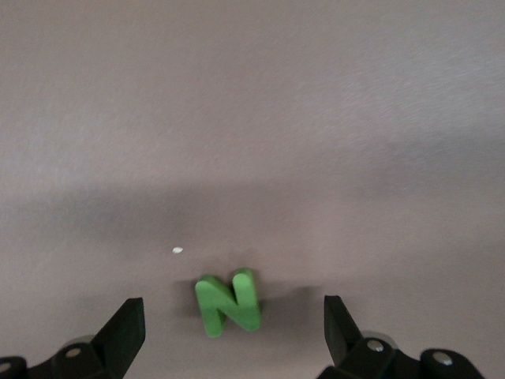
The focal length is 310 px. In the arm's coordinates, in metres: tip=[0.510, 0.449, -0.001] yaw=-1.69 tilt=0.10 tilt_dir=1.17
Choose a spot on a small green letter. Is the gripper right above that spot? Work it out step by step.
Small green letter: at (218, 303)
Spot straight below the gripper: (234, 301)
Offset right in the picture ≈ -0.008 m
Offset up in the picture ≈ 0.000 m
Picture right, in the arm's axes = (cos(yaw), sin(yaw)) = (cos(-1.69), sin(-1.69)) = (-0.119, -0.993)
Picture up, in the arm's axes = (-sin(yaw), cos(yaw)) = (0.993, -0.119)
Move = offset right × picture right + offset up × picture up = -0.008 × (-0.119, -0.993) + 0.000 × (0.993, -0.119) = (0.001, 0.008) m
Goal = tip + move = (0.510, 0.449) + (0.001, 0.008) = (0.511, 0.457) m
Length of the move = √(0.001² + 0.008²) = 0.008 m
Lined up (within 0.02 m)? 0.008 < 0.02, so yes
